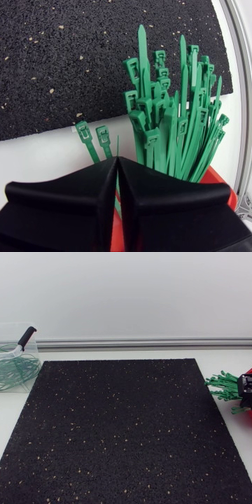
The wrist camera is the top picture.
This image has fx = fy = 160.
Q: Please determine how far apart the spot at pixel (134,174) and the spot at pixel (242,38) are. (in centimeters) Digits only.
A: 42.2
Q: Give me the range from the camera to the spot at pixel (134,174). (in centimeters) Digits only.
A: 7.0
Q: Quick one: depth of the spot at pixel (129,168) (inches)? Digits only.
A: 3.2
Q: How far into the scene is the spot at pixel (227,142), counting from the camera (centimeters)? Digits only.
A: 31.2
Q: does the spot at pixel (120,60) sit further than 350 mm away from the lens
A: no
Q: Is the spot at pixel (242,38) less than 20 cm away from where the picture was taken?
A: no
